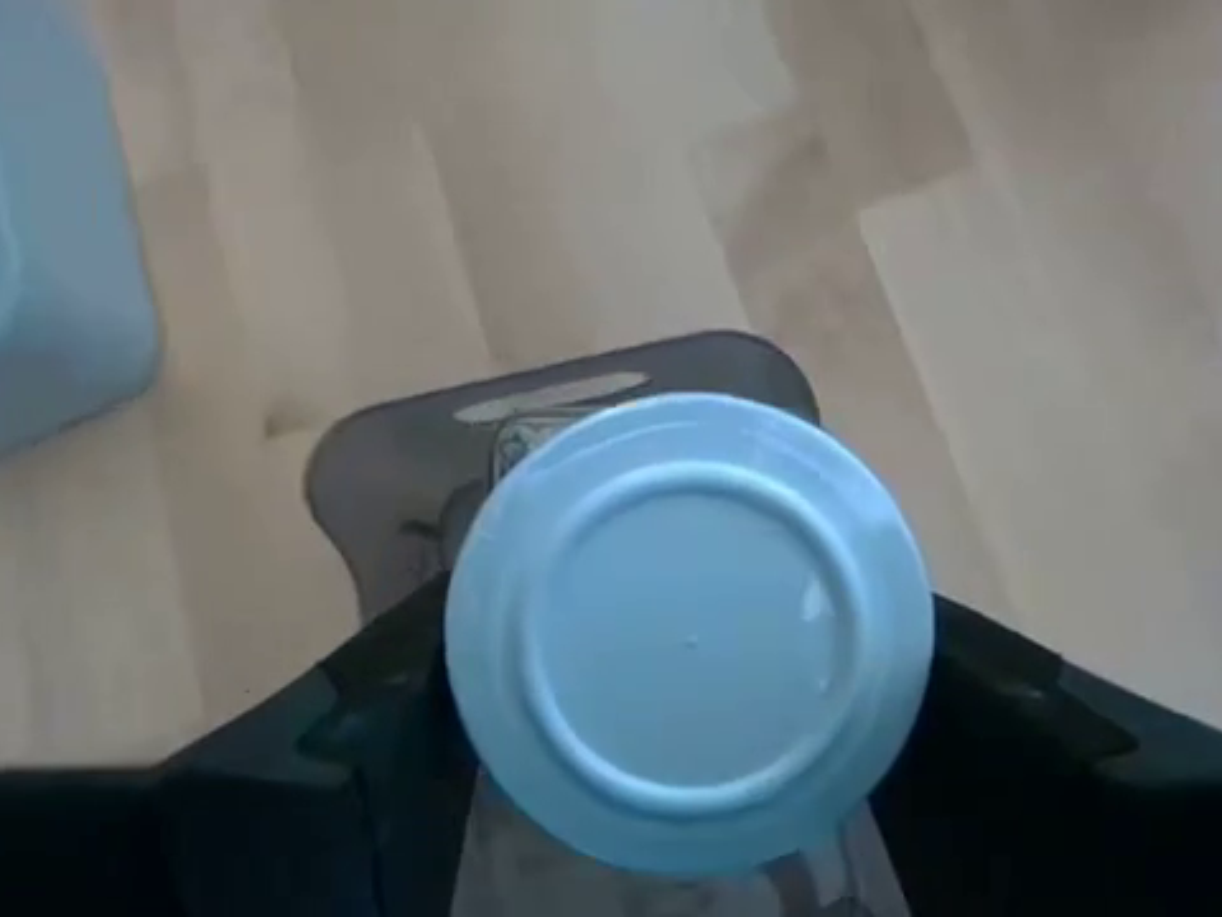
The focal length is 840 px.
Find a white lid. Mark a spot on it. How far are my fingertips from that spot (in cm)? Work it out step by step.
Where the fingertips would meet: pixel (655, 601), depth: about 10.9 cm
White lid: pixel (691, 599), depth: about 7.7 cm
Forward = object depth - fingertip depth = 7.7 - 10.9 = -3.2 cm
Right of the fingertips: about 0.0 cm
Down from the fingertips: about -0.6 cm
Total distance = sqrt(forward^2 + right^2 + down^2) = sqrt((-3.2)^2 + 0.0^2 + (-0.6)^2) = 3.3 cm
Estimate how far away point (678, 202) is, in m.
0.312
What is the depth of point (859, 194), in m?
0.300
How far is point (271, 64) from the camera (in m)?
0.355
